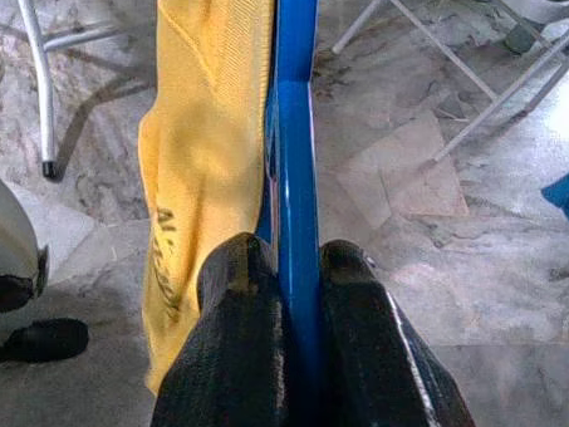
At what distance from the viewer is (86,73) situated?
109.7 cm

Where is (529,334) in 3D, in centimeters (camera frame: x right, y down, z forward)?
(46.4, 23.2, 98.5)

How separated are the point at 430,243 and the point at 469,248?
0.08 meters

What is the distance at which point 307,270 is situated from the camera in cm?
7.5

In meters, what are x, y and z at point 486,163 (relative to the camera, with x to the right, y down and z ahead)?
(0.457, -0.110, 1.196)

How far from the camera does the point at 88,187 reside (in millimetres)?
939

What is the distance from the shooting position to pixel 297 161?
0.08 m

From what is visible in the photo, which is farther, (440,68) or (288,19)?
(440,68)

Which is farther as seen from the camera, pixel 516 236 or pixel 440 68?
pixel 440 68

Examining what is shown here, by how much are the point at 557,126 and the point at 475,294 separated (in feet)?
1.92

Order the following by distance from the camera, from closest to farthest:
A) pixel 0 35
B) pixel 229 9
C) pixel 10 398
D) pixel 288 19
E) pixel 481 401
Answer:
pixel 288 19 → pixel 229 9 → pixel 10 398 → pixel 481 401 → pixel 0 35

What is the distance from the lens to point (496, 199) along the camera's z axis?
1147 millimetres

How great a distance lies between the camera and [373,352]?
0.207ft

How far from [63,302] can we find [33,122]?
0.40 m

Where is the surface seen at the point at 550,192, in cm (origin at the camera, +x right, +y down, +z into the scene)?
(48.7, -3.6, 97.0)

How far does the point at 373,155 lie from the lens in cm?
113.3

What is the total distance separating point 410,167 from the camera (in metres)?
1.14

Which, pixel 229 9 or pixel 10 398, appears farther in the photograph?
pixel 10 398

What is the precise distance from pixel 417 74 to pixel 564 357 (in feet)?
2.38

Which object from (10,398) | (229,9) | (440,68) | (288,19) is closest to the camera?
(288,19)

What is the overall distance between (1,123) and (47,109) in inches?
5.61

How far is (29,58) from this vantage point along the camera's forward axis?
1.08 meters

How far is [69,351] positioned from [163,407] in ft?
2.56
